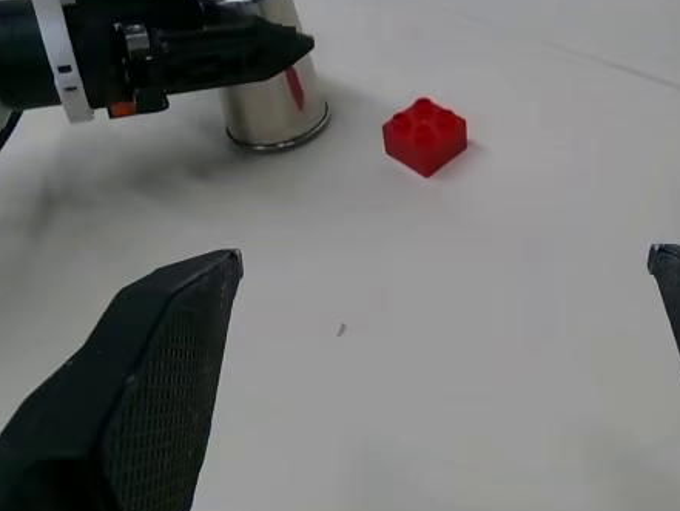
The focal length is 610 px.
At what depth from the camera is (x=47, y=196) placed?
1.112ft

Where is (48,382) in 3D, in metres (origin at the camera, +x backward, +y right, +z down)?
(-0.068, -0.031, 0.013)

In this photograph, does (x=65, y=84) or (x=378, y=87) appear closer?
(x=65, y=84)

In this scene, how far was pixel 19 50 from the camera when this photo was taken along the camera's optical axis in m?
0.261

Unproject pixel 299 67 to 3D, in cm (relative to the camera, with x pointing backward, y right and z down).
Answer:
(-31.6, -2.1, -9.9)

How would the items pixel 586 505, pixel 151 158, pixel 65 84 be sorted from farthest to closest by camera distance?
1. pixel 151 158
2. pixel 65 84
3. pixel 586 505

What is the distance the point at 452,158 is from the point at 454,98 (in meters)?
0.053

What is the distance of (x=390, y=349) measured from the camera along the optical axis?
242 millimetres

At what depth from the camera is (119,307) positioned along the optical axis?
77 mm

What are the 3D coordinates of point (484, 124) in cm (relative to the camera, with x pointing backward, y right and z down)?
(-32.3, 7.9, -7.1)

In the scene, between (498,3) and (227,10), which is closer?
(227,10)

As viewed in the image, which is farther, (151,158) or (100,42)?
(151,158)

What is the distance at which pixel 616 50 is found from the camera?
0.349 meters

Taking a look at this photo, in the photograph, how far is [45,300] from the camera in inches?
11.56

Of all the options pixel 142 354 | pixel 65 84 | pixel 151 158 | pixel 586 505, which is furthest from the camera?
pixel 151 158

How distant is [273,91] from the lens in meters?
0.315

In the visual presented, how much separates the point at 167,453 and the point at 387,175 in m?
0.249

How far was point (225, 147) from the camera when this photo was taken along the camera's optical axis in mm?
344

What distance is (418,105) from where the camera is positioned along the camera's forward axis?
312 millimetres

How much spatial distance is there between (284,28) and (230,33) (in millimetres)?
26

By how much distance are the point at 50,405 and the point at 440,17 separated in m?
0.394

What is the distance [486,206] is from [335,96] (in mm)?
127
